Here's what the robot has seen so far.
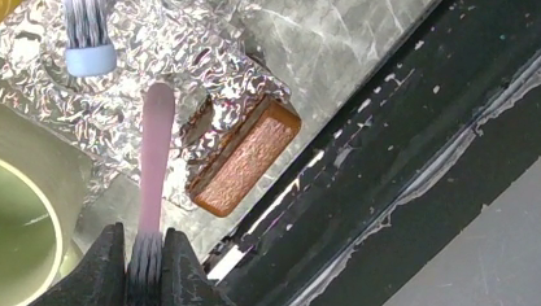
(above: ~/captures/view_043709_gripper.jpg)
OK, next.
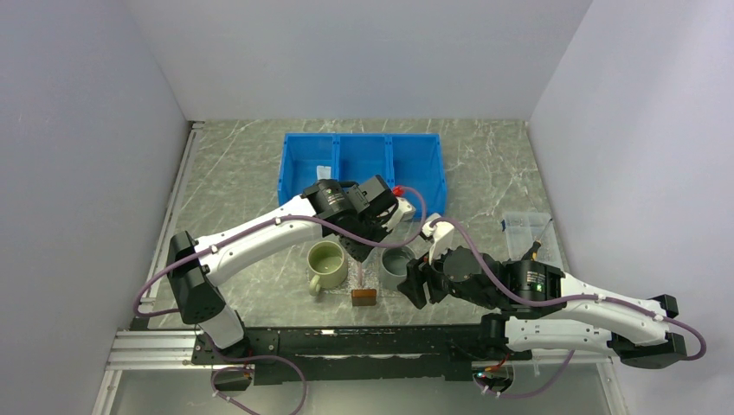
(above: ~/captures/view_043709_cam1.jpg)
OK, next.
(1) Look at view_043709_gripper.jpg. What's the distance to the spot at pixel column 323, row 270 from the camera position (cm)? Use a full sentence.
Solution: The spot at pixel column 323, row 270 appears at a camera distance of 37.9 centimetres.
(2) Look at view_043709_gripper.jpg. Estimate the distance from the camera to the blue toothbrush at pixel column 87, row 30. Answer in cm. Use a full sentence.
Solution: The camera is separated from the blue toothbrush at pixel column 87, row 30 by 10.2 centimetres.
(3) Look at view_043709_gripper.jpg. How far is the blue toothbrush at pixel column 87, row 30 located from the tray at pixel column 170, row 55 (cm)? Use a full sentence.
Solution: The real-world distance between the blue toothbrush at pixel column 87, row 30 and the tray at pixel column 170, row 55 is approximately 12.9 centimetres.
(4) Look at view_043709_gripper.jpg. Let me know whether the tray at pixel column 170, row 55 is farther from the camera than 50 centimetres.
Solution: no
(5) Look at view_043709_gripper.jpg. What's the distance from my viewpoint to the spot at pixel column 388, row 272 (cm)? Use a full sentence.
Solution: The camera sees the spot at pixel column 388, row 272 at a depth of 39.0 centimetres.
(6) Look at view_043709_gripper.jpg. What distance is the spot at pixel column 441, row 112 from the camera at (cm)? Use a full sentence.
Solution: The spot at pixel column 441, row 112 is at a depth of 34.6 centimetres.
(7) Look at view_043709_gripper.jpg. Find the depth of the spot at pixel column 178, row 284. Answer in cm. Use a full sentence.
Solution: The range from the camera to the spot at pixel column 178, row 284 is 9.8 centimetres.
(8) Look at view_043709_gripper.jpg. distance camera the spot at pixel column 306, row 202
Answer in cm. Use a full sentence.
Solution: Measured from the camera, the spot at pixel column 306, row 202 is 35.7 centimetres away.
